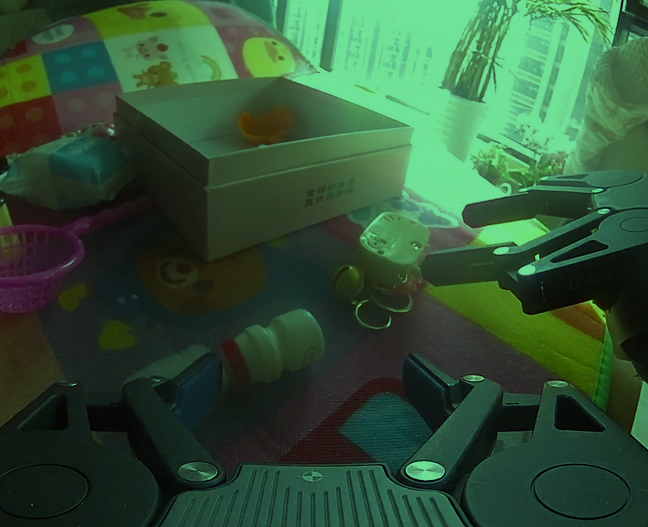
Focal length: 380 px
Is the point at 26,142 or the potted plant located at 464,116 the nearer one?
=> point at 26,142
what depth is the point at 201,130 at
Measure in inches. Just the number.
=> 15.1
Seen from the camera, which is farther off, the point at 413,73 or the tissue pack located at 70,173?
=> point at 413,73
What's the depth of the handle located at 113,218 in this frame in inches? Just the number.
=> 9.4
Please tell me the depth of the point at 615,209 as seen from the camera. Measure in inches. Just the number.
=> 6.1
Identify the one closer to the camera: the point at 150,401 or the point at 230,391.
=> point at 150,401
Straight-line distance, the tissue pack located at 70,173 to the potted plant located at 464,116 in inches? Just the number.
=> 70.0
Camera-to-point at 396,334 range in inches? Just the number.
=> 8.3
